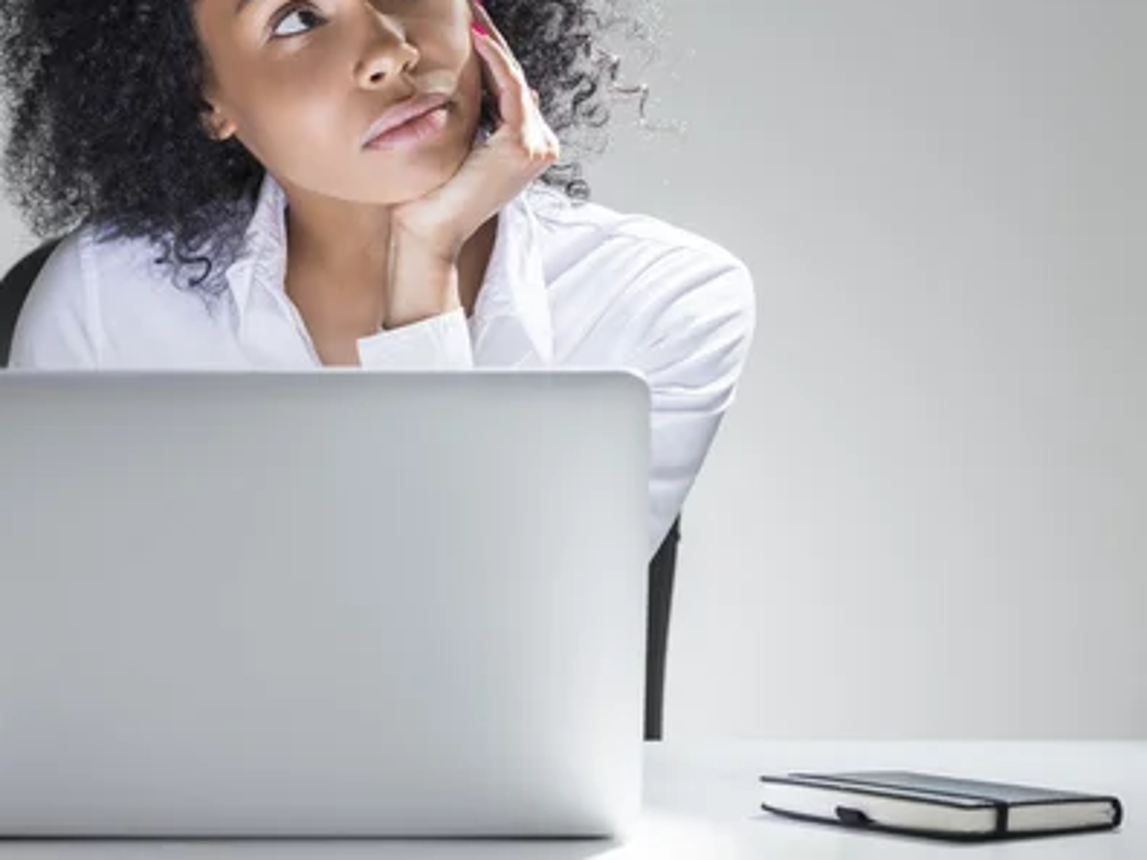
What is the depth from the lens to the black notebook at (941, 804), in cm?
113.3
